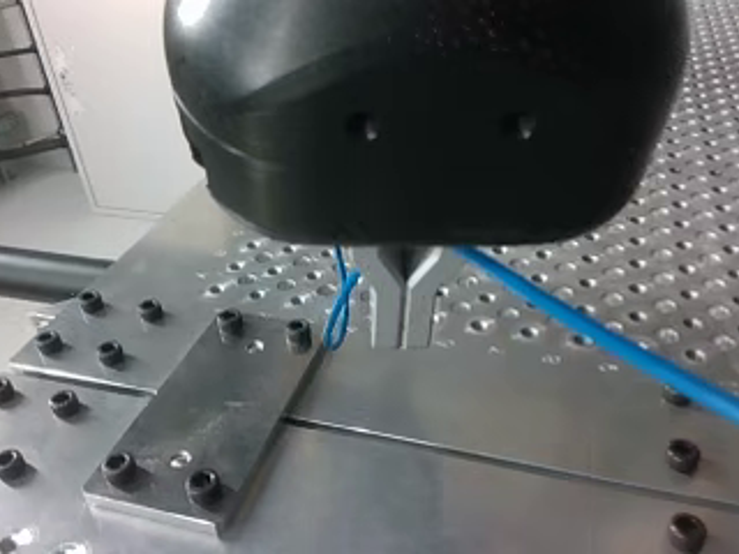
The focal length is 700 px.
1. what is distance of pixel <659, 250> to the camera
(a) 15.8cm (b) 32.7cm (c) 67.7cm
(b)
2. what is distance of pixel <128, 278> to the camera
(a) 33.1cm (b) 21.3cm
(a)
3. Looking at this photo, what's the depth of pixel <433, 435>?
(a) 49.4cm (b) 23.8cm
(b)
4. 40cm: is pixel <458, 432> farther than that from the camera?
(a) No (b) Yes
(a)
